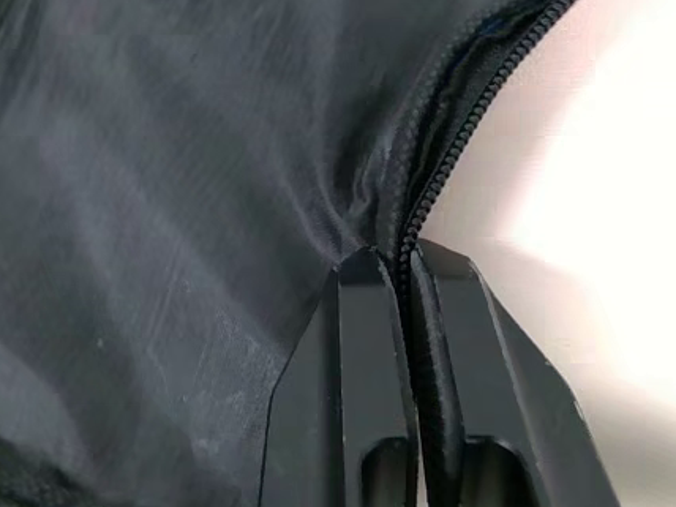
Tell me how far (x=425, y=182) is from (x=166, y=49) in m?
0.067

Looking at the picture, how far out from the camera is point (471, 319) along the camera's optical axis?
0.233ft

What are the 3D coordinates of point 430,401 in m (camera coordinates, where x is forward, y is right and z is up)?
(0.068, 0.010, -0.016)

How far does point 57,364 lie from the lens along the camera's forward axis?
109mm

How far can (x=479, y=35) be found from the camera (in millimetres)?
92

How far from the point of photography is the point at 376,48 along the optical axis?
10.7cm

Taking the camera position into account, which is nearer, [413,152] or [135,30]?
[413,152]

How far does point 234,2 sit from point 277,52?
0.017 meters

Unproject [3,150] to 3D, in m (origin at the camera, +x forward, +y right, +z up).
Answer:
(0.128, -0.071, 0.022)

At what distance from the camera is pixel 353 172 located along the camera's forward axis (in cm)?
10.3

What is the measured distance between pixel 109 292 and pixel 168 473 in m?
0.034

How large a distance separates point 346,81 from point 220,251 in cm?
3.7

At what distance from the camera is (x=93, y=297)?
113 mm

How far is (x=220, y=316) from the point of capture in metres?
0.105

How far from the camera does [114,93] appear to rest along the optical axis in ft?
0.407

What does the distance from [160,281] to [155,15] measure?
0.193 ft

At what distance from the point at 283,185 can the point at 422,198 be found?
0.095ft

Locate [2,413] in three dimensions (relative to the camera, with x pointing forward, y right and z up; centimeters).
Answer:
(10.7, -5.8, -2.8)

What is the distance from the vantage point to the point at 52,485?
0.101 m
